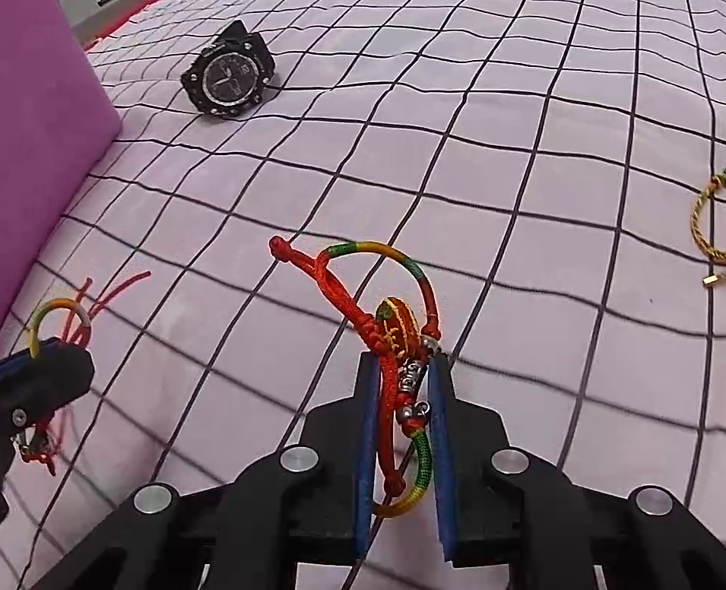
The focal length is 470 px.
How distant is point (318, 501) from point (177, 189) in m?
0.232

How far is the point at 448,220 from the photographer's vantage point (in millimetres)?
200

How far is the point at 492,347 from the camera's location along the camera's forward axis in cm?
16.3

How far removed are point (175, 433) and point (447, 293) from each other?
126 mm

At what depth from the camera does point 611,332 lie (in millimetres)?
151

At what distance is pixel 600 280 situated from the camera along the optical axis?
16.4cm

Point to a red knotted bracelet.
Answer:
(391, 330)

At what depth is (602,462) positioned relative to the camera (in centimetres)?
12.8

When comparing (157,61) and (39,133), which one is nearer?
(39,133)

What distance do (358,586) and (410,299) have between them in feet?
0.360

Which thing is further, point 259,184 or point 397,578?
point 259,184

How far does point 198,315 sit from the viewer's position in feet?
0.678

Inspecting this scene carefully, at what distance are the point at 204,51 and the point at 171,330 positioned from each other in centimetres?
18.4

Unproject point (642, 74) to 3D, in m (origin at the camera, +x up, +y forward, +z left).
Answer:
(0.131, 0.220, -0.166)

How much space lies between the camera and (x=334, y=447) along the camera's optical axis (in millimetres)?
87

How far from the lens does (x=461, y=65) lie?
0.260m

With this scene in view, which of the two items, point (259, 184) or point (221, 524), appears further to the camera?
point (259, 184)

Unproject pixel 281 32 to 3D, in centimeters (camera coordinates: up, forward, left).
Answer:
(22.1, 34.8, 7.3)
